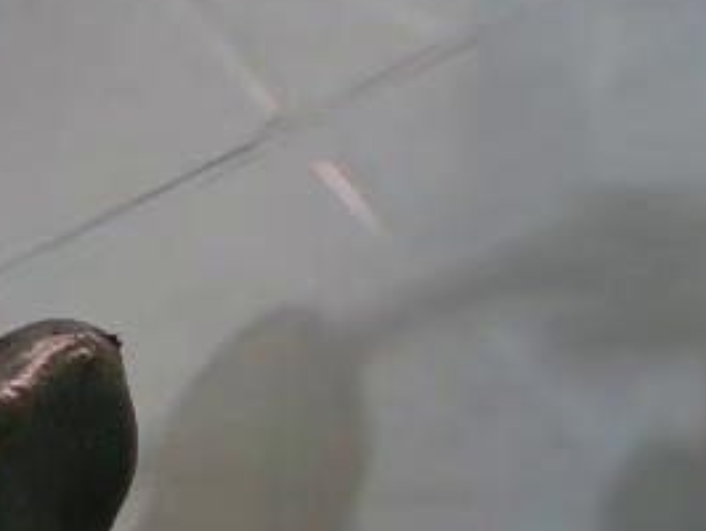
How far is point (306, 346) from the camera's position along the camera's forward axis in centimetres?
14.1

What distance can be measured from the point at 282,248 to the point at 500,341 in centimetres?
3.8

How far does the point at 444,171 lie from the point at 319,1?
0.217 feet

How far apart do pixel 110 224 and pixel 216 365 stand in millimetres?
40

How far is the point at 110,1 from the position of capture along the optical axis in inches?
9.14

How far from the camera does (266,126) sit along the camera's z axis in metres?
0.183

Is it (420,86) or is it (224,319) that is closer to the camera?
(224,319)

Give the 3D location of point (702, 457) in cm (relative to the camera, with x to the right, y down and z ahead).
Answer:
(3.8, 2.1, 11.7)

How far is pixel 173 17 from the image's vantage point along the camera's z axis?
0.221 meters

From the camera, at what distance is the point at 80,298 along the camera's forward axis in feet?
0.514

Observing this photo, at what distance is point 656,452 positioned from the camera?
0.390ft

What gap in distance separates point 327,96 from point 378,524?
0.295 ft

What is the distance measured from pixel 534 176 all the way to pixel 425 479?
57 mm

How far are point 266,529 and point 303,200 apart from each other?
6.0cm

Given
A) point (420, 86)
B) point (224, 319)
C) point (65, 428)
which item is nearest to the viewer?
point (65, 428)

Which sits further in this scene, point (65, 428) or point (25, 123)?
point (25, 123)

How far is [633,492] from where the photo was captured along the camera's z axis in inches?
4.55

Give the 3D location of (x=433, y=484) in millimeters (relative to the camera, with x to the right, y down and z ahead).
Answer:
(9, 25, 121)

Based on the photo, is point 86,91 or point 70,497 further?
point 86,91

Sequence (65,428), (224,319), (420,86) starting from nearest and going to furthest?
(65,428), (224,319), (420,86)

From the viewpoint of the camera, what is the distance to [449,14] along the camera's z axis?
20.3 cm

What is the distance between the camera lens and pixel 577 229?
149mm

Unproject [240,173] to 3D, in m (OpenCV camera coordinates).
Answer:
(-0.018, -0.014, 0.174)
